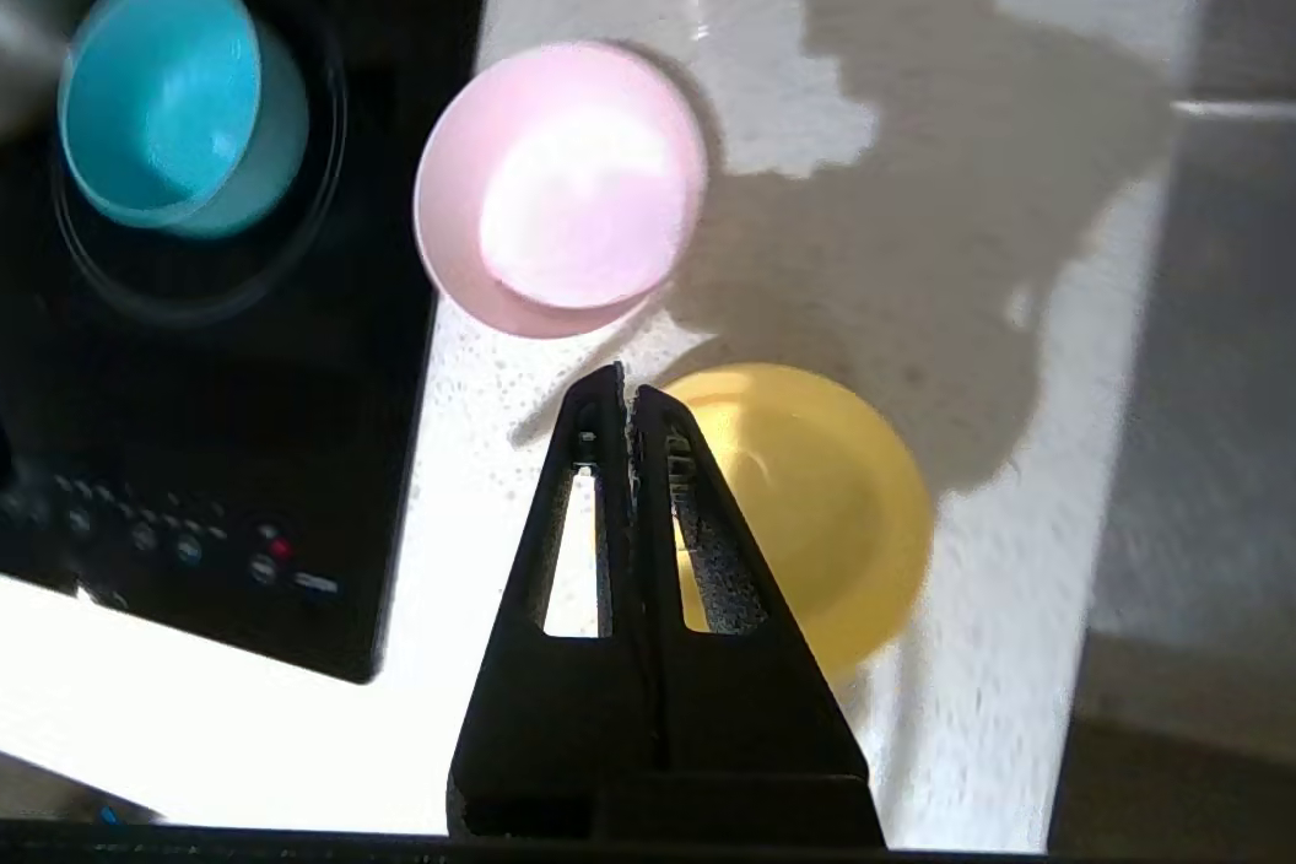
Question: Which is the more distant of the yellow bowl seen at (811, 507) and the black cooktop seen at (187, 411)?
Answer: I'd go with the black cooktop.

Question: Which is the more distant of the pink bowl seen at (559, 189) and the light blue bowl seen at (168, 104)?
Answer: I'd go with the light blue bowl.

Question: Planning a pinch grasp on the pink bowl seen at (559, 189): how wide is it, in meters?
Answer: About 0.12 meters, judging by the image.

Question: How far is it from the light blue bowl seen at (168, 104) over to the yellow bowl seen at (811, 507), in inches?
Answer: Estimated: 15 inches.

